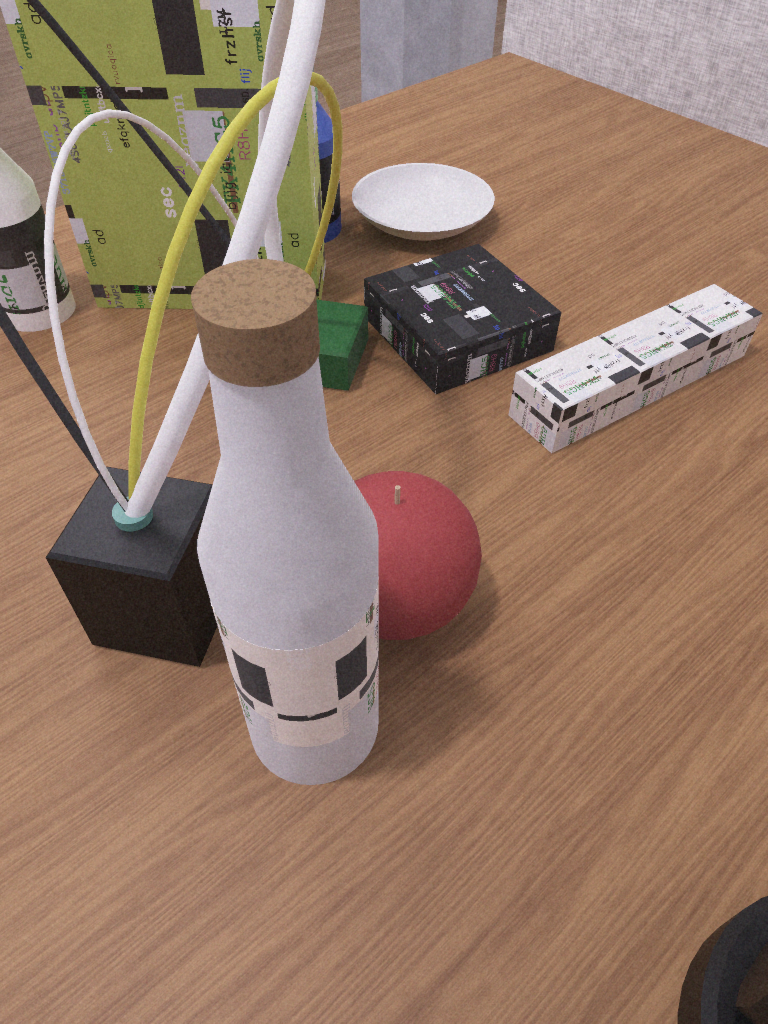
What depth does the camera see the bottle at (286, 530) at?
approx. 22.1 centimeters
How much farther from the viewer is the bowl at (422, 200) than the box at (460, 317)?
approx. 16.7 centimeters
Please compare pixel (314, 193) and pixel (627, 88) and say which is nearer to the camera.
pixel (314, 193)
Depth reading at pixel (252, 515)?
approx. 22.0 centimeters
